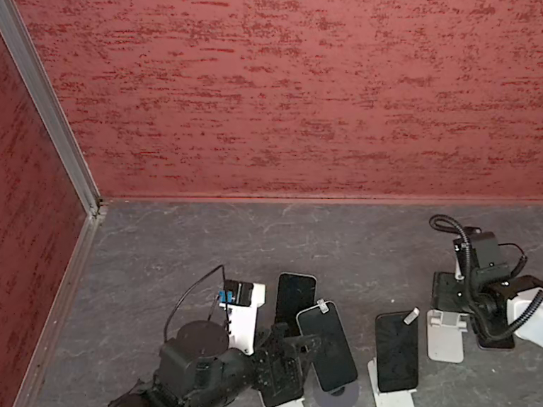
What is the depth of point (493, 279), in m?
0.749
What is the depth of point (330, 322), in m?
0.864
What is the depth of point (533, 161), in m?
1.173
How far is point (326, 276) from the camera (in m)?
1.102
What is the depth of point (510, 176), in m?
1.206
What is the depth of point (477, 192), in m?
1.254
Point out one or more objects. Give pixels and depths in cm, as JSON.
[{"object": "middle black phone with tag", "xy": [398, 333], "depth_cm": 85.5}, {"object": "tilted black phone with tag", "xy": [322, 325], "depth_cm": 85.9}, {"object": "round dark purple stand", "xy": [341, 398], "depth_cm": 92.4}, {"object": "back black phone", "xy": [294, 291], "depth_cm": 94.4}]
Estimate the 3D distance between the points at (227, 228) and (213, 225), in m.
0.036
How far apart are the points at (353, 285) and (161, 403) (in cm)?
57.9
